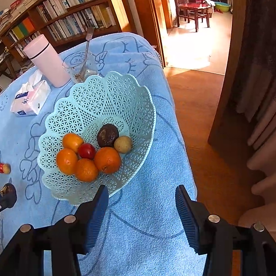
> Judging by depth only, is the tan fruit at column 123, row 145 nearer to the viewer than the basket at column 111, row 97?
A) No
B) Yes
B) Yes
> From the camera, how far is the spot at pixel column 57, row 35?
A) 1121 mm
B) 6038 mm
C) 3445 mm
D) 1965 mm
A) 1121 mm
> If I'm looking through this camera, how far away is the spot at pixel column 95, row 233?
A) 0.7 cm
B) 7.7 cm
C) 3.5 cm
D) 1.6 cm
B) 7.7 cm
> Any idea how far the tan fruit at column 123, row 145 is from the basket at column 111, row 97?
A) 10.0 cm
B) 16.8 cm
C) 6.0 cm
A) 10.0 cm
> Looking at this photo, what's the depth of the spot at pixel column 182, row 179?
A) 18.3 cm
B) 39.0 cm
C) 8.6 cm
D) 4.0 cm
A) 18.3 cm
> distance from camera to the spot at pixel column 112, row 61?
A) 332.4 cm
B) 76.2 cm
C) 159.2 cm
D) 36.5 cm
D) 36.5 cm
